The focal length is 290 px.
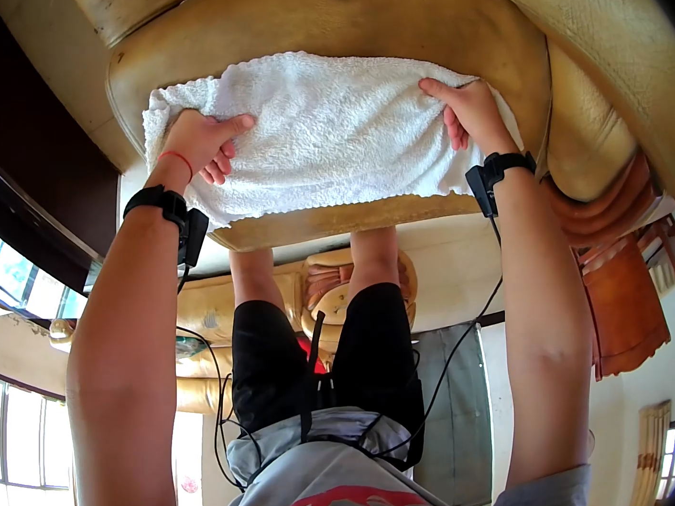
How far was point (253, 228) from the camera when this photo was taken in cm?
52.8

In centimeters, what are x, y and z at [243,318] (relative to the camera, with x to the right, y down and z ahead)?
(-21.3, 15.0, 63.8)

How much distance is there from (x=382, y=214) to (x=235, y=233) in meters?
0.281

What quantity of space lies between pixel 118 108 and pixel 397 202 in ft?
1.555

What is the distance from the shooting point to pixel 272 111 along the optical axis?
1.049 feet

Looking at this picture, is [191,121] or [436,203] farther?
[436,203]

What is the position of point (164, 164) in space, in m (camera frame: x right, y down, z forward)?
(-0.185, -0.100, 0.268)

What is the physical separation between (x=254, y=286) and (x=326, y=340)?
53.7 centimetres

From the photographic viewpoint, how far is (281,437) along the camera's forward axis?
45.0 cm

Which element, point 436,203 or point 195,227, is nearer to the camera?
point 195,227

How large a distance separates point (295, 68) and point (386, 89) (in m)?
0.111

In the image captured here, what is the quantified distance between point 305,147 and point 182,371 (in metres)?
2.129

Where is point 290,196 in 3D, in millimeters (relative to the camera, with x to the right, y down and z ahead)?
(-71, -87, 442)

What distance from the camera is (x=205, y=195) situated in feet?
1.364

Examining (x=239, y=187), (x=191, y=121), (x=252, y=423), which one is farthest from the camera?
(x=252, y=423)

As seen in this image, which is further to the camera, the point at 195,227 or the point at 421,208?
the point at 421,208

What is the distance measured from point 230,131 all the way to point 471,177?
32.4 centimetres

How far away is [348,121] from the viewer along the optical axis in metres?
0.345

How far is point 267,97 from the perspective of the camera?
0.303 m

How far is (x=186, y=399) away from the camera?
1823 millimetres

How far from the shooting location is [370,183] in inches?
17.97

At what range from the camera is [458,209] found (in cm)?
53.4

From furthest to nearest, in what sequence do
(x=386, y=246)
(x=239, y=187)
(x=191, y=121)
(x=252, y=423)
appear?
1. (x=386, y=246)
2. (x=252, y=423)
3. (x=239, y=187)
4. (x=191, y=121)
